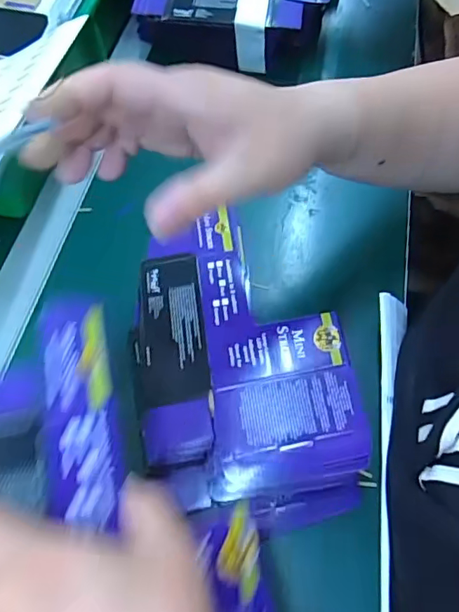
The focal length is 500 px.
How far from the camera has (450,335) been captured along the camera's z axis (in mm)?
301

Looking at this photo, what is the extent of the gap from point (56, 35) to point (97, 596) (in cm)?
43.1

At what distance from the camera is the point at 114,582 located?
0.213 metres

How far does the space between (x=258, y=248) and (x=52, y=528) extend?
0.856ft

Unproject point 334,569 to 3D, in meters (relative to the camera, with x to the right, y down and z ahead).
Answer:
(0.068, 0.162, 0.340)

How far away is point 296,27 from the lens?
452mm

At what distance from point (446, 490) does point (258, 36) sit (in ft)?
1.373

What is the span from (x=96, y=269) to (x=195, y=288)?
11.2 centimetres

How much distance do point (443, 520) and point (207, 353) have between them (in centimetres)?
17.7

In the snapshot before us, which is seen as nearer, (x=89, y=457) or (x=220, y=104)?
(x=220, y=104)

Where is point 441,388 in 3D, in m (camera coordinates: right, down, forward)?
(0.115, 0.043, 0.270)

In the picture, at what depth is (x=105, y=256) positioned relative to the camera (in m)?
0.443

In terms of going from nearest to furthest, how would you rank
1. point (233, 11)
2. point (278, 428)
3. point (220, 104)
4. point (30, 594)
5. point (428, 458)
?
point (30, 594) → point (220, 104) → point (428, 458) → point (278, 428) → point (233, 11)

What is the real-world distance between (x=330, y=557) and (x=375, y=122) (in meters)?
0.276

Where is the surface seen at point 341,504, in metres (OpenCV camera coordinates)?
(0.076, 0.130, 0.354)

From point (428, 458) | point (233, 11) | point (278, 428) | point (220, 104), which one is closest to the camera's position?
point (220, 104)

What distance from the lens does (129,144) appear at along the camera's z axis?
277 millimetres

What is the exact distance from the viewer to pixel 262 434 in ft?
1.096

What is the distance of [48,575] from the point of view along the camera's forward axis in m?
0.210

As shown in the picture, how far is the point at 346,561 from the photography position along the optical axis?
0.342 m

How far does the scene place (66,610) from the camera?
0.204 metres

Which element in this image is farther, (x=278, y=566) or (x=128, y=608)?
(x=278, y=566)

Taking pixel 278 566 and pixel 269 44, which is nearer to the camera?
pixel 278 566
